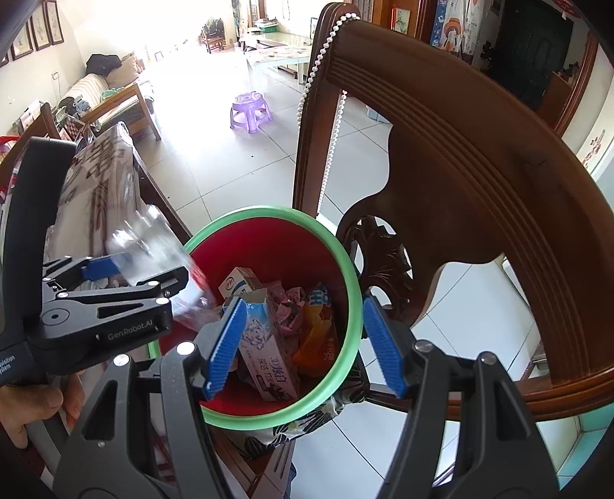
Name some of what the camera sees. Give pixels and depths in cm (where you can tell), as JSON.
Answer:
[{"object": "milk carton", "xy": [268, 352], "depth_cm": 24.3}, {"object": "bottle", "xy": [153, 250]}, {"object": "carved dark wooden chair", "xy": [460, 153], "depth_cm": 12.8}]

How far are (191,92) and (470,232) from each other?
293.1 cm

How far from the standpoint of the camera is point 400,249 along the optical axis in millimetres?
219

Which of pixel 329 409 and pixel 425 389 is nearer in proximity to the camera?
pixel 425 389

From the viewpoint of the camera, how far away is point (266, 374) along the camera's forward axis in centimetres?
24.8

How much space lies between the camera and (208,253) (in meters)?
0.30

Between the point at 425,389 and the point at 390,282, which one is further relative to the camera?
the point at 390,282

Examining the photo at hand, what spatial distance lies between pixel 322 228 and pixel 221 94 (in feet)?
7.95

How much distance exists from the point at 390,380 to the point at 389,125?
6.245 ft

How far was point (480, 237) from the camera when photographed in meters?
0.13

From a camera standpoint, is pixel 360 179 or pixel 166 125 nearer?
pixel 360 179

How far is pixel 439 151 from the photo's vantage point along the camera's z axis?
14.5cm

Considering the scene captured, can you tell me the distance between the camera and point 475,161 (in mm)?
119

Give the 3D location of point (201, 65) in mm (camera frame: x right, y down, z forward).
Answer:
(-1630, -2755, 2686)

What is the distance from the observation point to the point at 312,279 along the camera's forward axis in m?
0.35

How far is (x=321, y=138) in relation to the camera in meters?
0.29

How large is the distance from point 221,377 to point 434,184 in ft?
0.60

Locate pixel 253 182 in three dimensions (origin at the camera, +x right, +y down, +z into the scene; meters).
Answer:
(-0.288, -0.326, 1.285)
